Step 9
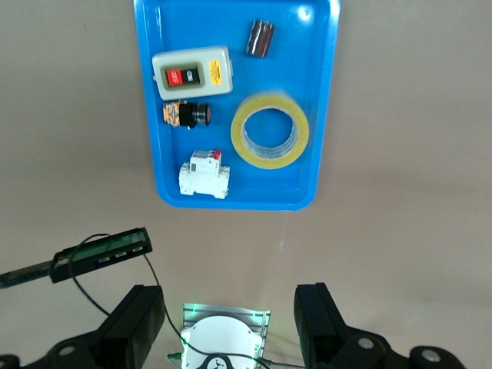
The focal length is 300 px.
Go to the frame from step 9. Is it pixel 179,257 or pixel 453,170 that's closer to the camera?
Pixel 453,170

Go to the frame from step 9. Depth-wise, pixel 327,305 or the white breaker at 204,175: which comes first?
Pixel 327,305

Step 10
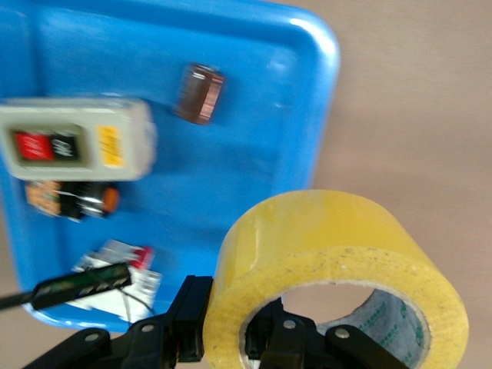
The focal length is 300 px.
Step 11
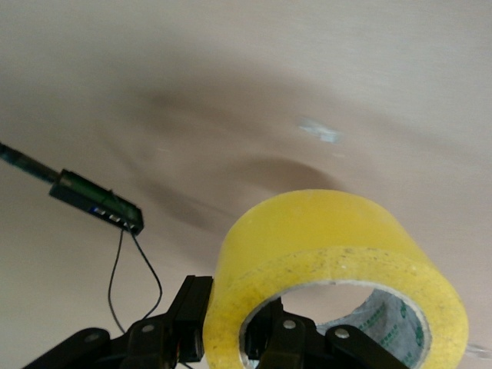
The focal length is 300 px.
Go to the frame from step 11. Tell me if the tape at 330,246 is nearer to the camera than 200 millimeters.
Yes

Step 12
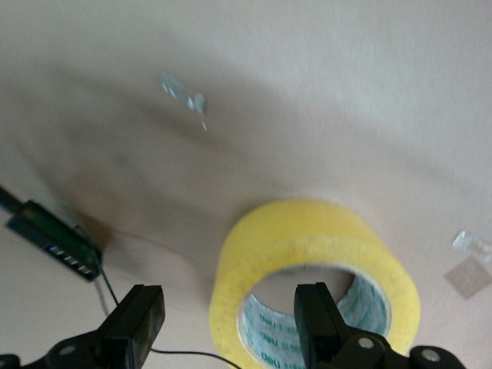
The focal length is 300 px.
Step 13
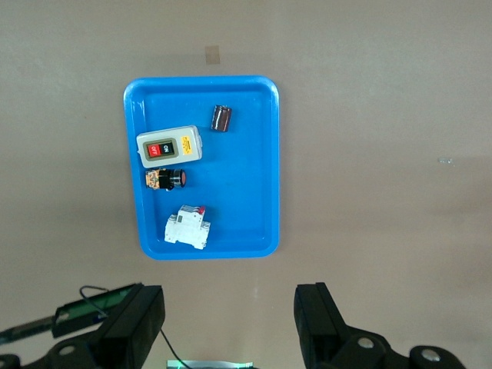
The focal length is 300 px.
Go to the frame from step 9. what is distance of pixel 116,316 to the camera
125 millimeters

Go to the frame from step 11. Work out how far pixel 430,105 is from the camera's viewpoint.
184 millimeters

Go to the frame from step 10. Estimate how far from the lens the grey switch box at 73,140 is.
214 millimeters

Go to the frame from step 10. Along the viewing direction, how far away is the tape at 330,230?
101 millimeters

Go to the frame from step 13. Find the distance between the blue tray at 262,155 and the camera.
556 millimeters

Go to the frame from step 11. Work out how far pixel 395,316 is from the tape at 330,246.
68 millimeters

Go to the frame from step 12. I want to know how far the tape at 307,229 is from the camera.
147 millimeters

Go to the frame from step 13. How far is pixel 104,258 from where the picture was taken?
599 millimeters

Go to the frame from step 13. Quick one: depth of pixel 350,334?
111 millimeters

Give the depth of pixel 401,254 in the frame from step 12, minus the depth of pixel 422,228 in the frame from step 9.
-355 millimeters

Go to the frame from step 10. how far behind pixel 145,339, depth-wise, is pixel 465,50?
149 millimeters

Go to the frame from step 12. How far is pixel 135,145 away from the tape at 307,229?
110 millimeters

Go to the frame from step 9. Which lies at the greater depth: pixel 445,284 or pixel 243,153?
Pixel 445,284

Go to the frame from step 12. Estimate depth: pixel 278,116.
170 millimeters

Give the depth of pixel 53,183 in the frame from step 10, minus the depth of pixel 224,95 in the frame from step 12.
88 millimeters

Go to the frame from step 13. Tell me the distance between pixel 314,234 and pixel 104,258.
426 millimeters

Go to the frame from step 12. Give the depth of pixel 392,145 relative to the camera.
174 millimeters

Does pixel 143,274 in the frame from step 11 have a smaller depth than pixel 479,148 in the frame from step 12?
No

